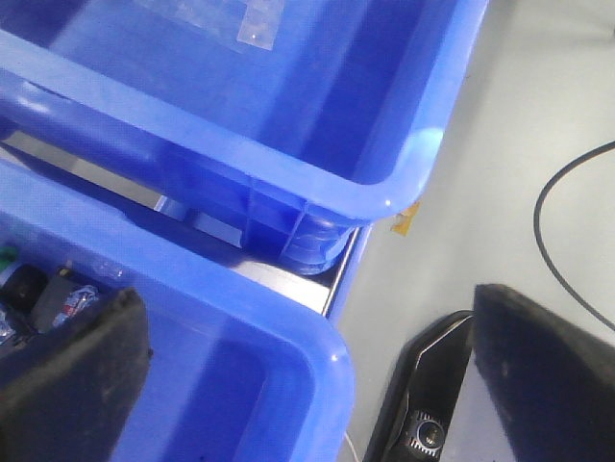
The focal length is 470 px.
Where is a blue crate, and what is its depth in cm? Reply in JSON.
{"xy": [286, 119], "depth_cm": 37.6}
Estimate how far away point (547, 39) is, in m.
1.270
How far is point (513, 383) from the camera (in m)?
0.092
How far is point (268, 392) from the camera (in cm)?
29.7
